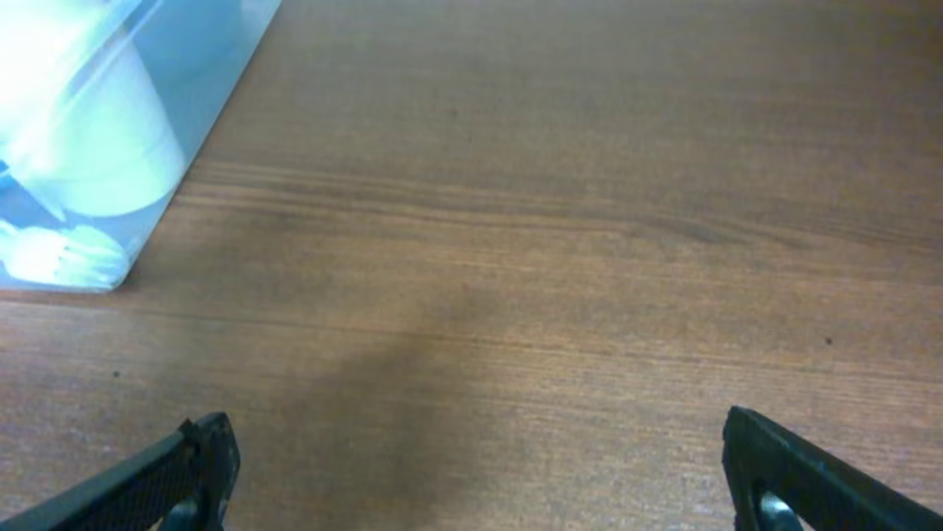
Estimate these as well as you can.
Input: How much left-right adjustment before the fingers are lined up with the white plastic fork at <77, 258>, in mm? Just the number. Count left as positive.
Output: 177
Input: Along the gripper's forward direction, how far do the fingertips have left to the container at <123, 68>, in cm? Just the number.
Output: 16
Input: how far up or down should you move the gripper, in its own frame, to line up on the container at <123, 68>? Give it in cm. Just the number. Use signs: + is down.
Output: -6
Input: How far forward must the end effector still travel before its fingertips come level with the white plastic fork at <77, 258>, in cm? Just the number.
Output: 12
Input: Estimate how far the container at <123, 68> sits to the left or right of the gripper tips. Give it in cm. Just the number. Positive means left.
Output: 16
